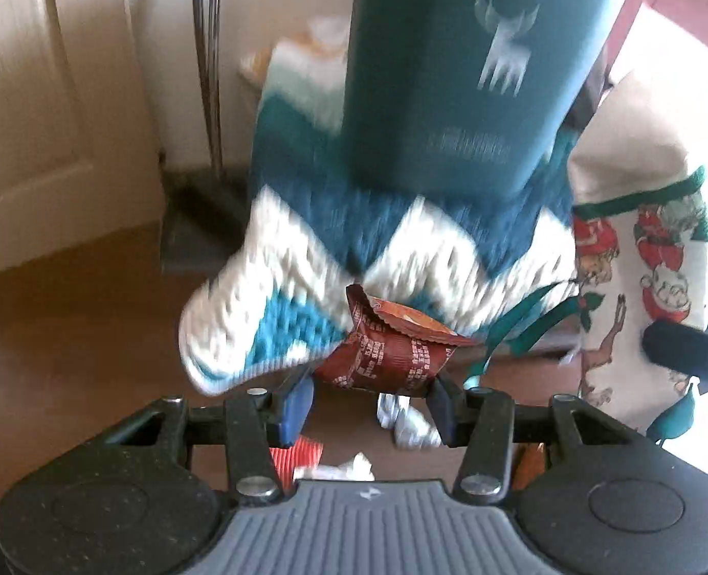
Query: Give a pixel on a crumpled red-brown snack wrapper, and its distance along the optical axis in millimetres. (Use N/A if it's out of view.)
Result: (388, 350), 126 mm
